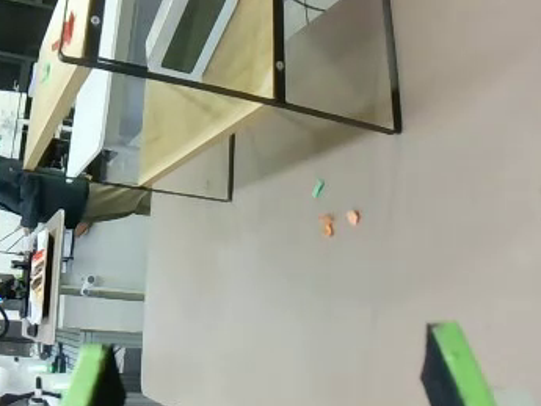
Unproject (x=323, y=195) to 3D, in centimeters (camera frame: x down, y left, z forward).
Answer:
(-0.9, -6.5, 69.2)

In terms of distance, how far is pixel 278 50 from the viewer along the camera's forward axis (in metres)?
0.533

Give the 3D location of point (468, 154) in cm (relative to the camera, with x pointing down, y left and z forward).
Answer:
(-4.3, -18.2, 50.1)

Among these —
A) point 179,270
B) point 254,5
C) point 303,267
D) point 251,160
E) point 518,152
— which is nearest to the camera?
point 518,152

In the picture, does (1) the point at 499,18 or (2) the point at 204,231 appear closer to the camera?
(1) the point at 499,18

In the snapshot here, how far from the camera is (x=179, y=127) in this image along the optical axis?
2.443ft

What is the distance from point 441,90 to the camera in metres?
0.539

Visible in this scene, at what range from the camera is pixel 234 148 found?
0.939 meters

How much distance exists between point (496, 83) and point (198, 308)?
66.2 cm

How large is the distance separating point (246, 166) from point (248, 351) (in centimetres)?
28.4

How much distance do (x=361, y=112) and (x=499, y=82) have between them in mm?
199

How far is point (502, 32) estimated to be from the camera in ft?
1.558

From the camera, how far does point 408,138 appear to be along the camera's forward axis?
575 mm

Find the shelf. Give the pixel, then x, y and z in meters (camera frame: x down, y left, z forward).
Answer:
[250,55], at (-0.149, 0.019, 0.562)

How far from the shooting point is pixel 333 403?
0.614 m

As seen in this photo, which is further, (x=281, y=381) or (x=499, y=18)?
(x=281, y=381)

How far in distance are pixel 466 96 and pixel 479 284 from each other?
174mm

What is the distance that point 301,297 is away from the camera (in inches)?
27.66
